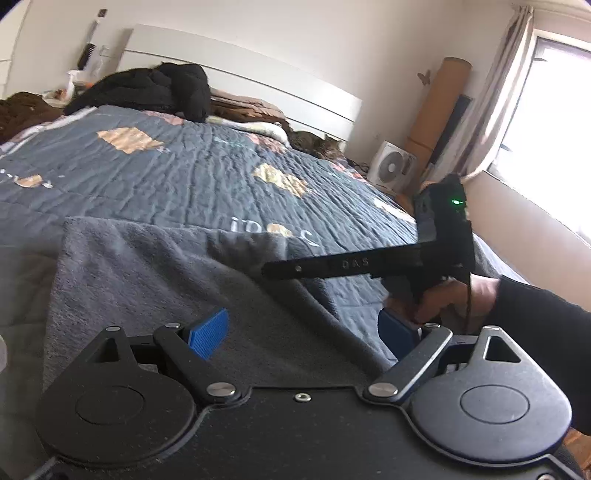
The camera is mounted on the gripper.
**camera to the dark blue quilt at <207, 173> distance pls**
About 0.69 meters

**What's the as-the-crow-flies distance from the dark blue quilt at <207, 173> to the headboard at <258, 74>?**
About 1.20 meters

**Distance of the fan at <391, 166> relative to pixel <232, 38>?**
About 1.43 meters

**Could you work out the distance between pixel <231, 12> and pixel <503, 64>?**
About 1.83 meters

